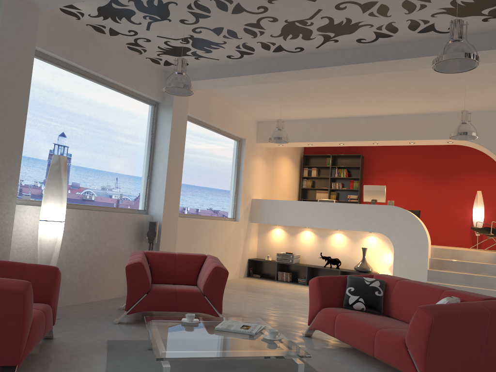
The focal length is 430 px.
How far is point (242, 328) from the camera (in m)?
3.635
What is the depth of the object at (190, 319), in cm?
376.9
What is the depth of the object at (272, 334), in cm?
343.6
